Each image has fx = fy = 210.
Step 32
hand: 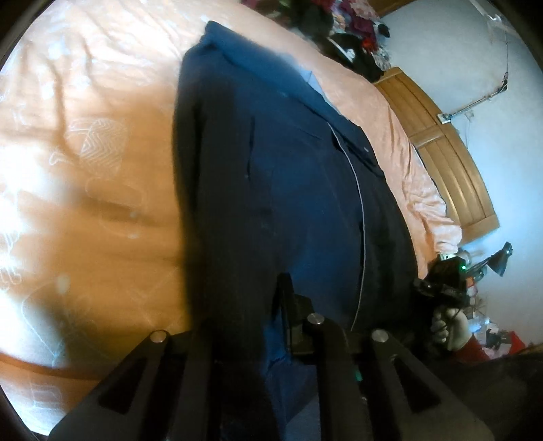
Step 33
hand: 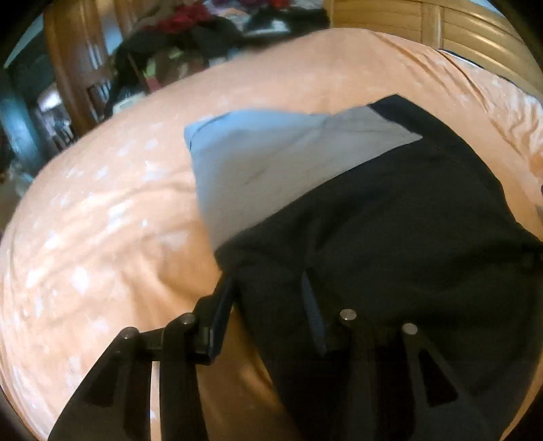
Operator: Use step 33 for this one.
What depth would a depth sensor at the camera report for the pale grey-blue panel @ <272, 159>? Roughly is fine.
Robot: Roughly 178 mm from the viewpoint.
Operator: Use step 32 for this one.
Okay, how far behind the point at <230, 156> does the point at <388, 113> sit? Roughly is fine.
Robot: The gap is 909 mm.
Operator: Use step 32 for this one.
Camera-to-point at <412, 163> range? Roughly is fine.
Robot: It's about 888 mm away.
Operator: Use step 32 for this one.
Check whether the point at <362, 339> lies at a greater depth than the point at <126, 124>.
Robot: no
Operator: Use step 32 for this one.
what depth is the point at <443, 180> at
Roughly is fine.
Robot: About 1010 mm.
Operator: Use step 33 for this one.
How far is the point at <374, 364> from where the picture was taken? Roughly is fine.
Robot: 51 mm or so.
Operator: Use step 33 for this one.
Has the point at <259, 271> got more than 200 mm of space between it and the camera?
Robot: no
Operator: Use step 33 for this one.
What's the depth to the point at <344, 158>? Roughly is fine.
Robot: Maybe 165 mm.
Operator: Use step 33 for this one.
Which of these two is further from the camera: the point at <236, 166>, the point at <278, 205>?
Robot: The point at <236, 166> is the farther one.
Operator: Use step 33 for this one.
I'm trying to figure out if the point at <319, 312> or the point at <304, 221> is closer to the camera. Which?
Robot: The point at <319, 312> is closest.
